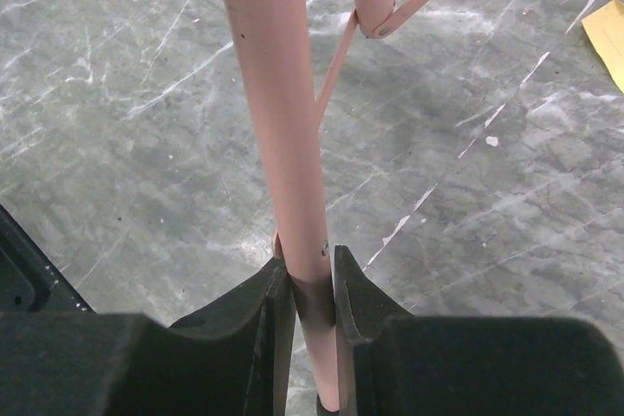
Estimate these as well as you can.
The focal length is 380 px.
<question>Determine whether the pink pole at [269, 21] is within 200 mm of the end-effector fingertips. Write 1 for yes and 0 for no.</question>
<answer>1</answer>
